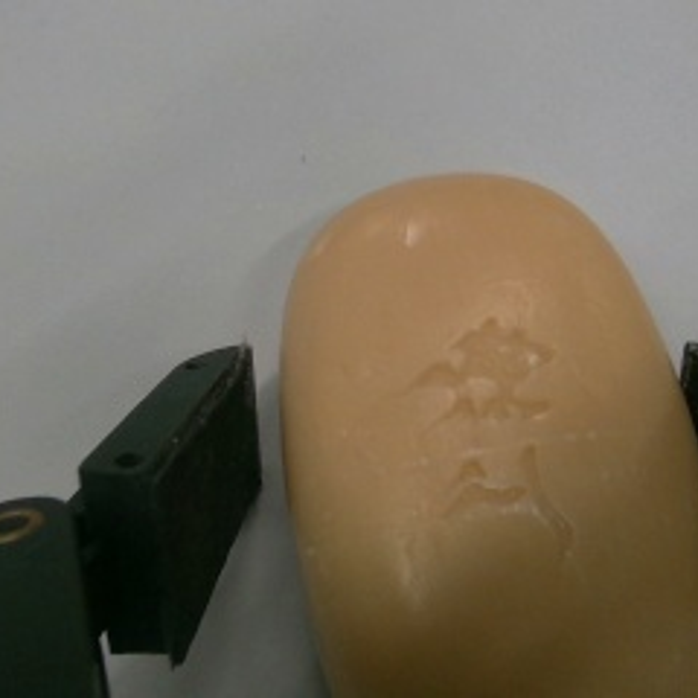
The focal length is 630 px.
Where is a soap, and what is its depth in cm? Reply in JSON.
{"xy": [498, 490], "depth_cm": 7.7}
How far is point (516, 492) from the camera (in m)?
0.08
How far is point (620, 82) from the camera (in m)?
0.13
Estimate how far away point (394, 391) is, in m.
0.08
